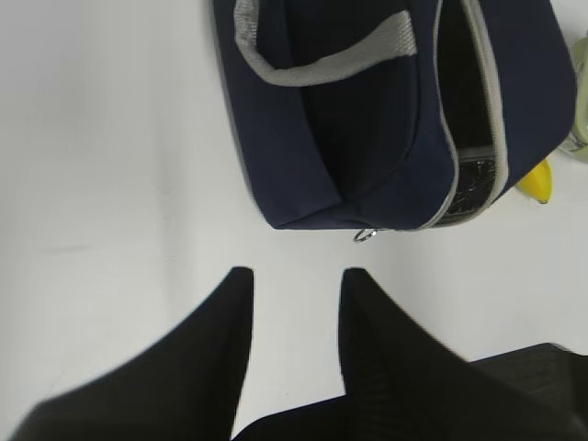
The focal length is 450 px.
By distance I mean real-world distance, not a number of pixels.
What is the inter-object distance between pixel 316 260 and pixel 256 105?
0.418 feet

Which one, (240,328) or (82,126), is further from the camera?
(82,126)

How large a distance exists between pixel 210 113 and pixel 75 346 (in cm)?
18.8

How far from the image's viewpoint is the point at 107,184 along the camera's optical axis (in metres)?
0.32

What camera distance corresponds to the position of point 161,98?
0.33 metres

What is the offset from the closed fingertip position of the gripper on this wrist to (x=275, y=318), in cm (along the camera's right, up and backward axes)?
(-1.7, -5.1, -22.5)

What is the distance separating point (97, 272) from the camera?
31.5 cm

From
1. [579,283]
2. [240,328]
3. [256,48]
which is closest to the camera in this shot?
[240,328]

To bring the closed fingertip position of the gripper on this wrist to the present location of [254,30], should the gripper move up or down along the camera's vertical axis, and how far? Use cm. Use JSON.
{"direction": "up", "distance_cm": 15.1}

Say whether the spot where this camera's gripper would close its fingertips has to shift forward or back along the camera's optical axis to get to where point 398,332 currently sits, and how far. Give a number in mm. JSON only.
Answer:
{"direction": "back", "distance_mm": 35}

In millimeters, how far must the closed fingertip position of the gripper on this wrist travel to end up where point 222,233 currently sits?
225

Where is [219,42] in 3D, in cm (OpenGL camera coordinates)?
(-5.6, 12.2, -34.0)

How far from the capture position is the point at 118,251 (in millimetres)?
319

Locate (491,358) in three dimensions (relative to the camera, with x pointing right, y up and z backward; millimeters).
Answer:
(167, -130, -386)

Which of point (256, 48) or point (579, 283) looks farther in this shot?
point (579, 283)

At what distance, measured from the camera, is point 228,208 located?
0.34 m

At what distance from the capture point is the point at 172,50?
33.3 cm

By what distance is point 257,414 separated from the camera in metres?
0.34

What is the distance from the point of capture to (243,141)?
0.34 metres

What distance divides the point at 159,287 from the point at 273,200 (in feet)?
0.34

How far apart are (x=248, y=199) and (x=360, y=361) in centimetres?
25.4

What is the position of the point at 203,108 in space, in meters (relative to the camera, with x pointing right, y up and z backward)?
(-0.067, 0.072, -0.336)

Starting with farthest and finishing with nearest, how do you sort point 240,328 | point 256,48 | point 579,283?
point 579,283
point 256,48
point 240,328

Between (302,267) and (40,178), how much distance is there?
195 mm

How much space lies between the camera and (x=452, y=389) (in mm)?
66

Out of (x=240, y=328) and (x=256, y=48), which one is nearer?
(x=240, y=328)

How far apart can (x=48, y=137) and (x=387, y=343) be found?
0.30 metres
